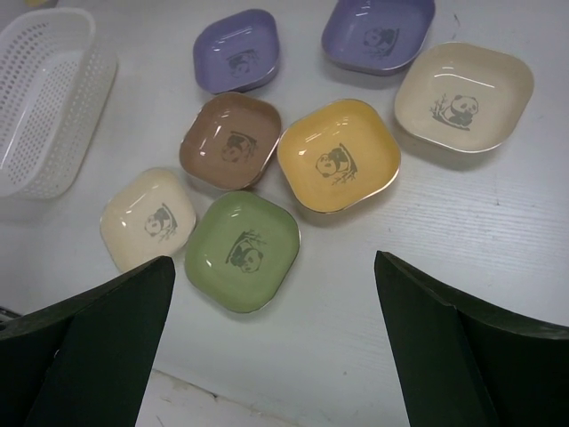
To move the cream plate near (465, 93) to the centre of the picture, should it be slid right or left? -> left
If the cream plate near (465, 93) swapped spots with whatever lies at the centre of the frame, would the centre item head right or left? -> right
